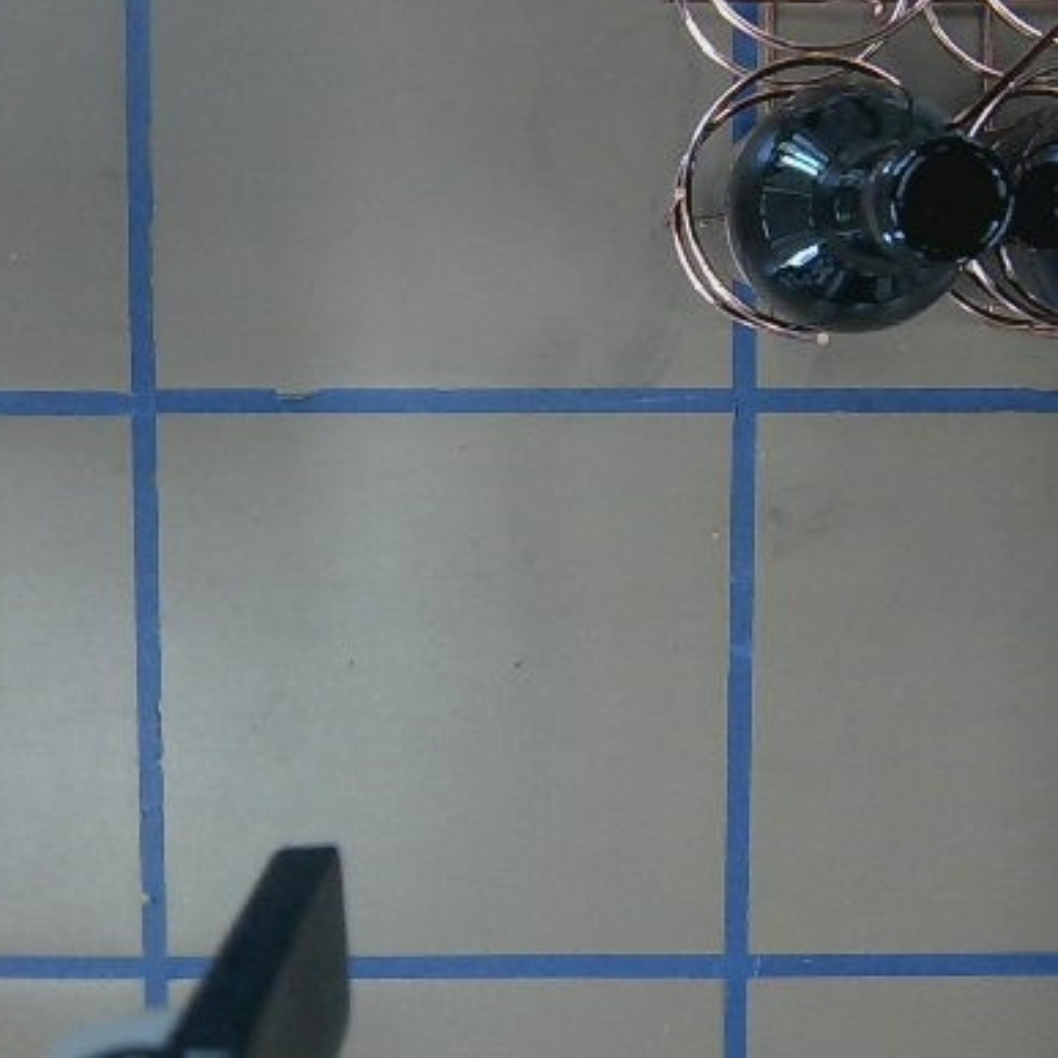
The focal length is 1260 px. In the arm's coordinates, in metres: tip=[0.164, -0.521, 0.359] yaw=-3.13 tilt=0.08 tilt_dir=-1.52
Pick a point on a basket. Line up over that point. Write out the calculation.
Basket: at (846, 1)
Spot straight below the gripper: (662, 530)
Offset right in the image ≈ 0.075 m
Offset up in the image ≈ 0.213 m
Image right, in the arm's axes = (cos(yaw), sin(yaw)) = (cos(-3.13), sin(-3.13)) = (-1.000, -0.012)
Image up, in the arm's axes = (-sin(yaw), cos(yaw)) = (0.012, -1.000)
Move = offset right × image right + offset up × image up = 0.075 × (-1.000, -0.012) + 0.213 × (0.012, -1.000) = (-0.072, -0.214) m
Target = tip + move = (0.164, -0.521) + (-0.072, -0.214) = (0.092, -0.735) m
Distance to move = √((-0.072)² + (-0.214)²) = 0.226 m
Lined up before moving (within 0.02 m)? 0.226 ≥ 0.02, so no
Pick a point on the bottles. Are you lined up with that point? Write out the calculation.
Bottles: at (840, 209)
Spot straight below the gripper: (662, 530)
Offset right in the image ≈ 0.040 m
Offset up in the image ≈ 0.104 m
Image right, in the arm's axes = (cos(yaw), sin(yaw)) = (cos(-3.13), sin(-3.13)) = (-1.000, -0.012)
Image up, in the arm's axes = (-sin(yaw), cos(yaw)) = (0.012, -1.000)
Move = offset right × image right + offset up × image up = 0.040 × (-1.000, -0.012) + 0.104 × (0.012, -1.000) = (-0.039, -0.104) m
Target = tip + move = (0.164, -0.521) + (-0.039, -0.104) = (0.125, -0.625) m
Distance to move = √((-0.039)² + (-0.104)²) = 0.111 m
Lined up (within 0.02 m)? 0.111 ≥ 0.02, so no
